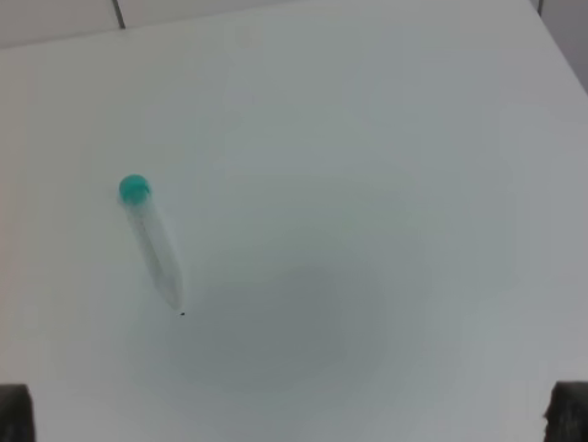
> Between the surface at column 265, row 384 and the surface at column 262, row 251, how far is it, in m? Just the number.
0.100
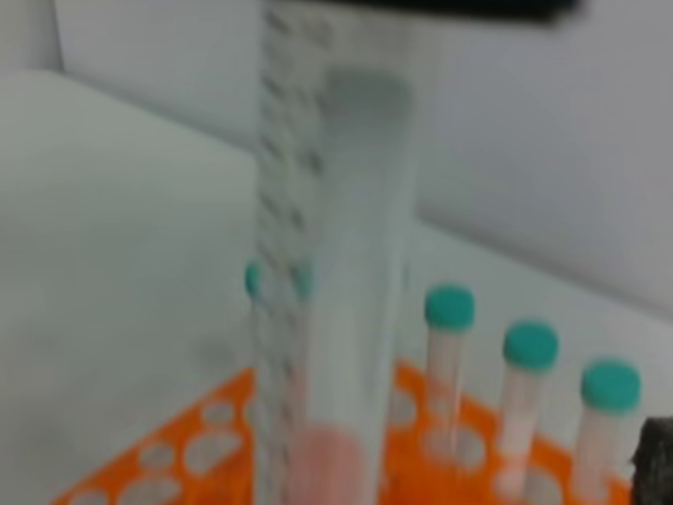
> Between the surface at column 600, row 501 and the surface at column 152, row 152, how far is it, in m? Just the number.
0.477
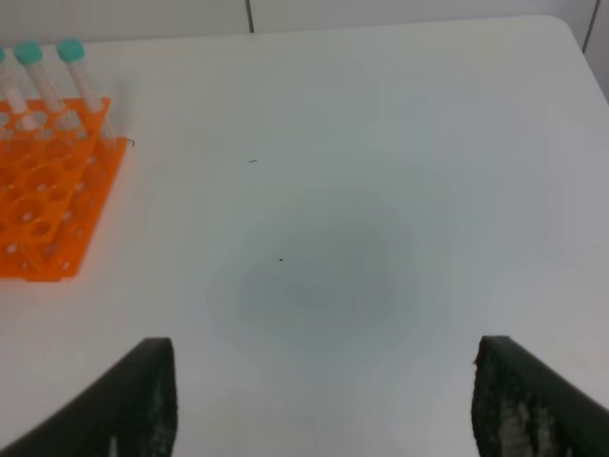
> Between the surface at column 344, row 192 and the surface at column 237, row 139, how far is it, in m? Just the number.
0.127
